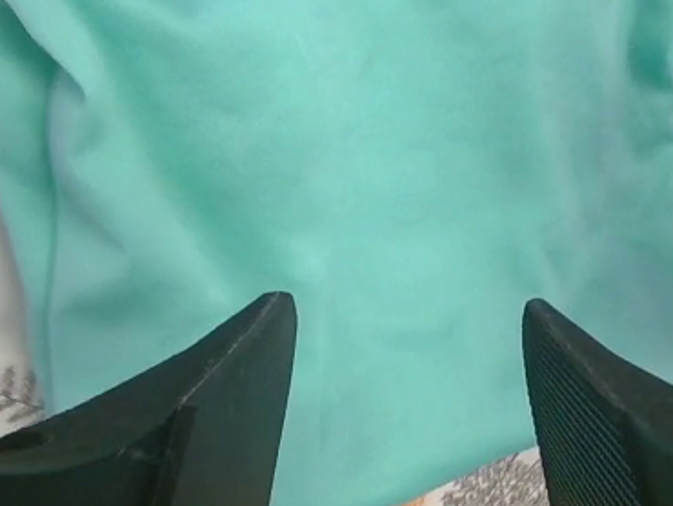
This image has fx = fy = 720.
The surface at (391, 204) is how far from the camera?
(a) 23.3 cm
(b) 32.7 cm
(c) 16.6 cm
(a) 23.3 cm
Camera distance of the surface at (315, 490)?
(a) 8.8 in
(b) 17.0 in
(a) 8.8 in
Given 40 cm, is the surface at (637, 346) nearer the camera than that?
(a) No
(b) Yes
(b) Yes
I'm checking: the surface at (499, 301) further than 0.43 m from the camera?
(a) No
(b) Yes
(a) No
